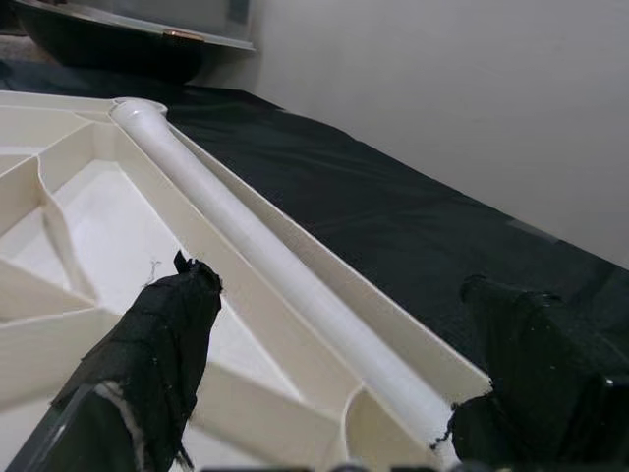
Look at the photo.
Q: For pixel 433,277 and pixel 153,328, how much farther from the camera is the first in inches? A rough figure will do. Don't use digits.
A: Twelve inches
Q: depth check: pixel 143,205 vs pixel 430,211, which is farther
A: Pixel 430,211
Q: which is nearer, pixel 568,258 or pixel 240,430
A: Pixel 240,430
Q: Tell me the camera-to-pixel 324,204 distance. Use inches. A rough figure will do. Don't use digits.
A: Nineteen inches
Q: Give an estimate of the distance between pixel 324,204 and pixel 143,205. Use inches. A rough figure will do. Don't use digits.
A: Nine inches
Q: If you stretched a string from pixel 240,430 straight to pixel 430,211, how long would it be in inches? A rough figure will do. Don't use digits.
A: Seventeen inches
